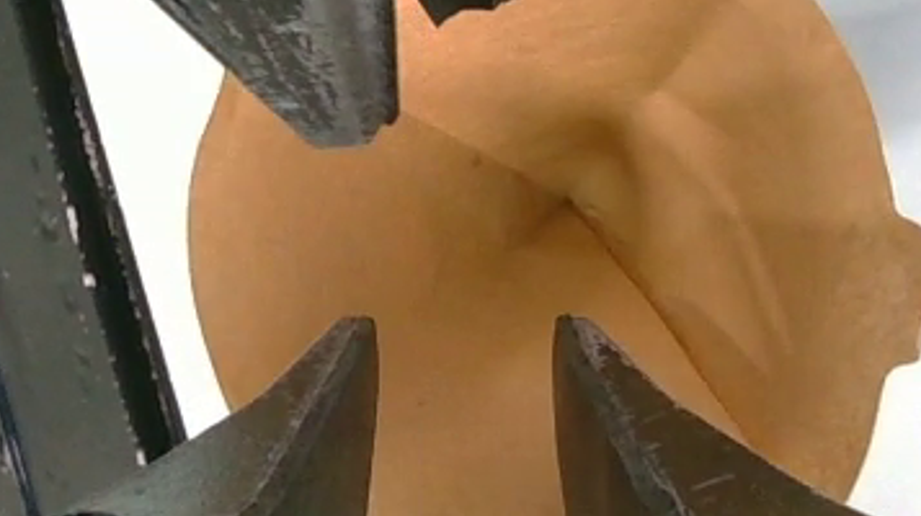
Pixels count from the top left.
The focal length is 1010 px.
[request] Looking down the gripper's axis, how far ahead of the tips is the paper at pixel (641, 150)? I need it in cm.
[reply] 4.8cm
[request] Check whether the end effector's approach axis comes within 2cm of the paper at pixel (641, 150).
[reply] no
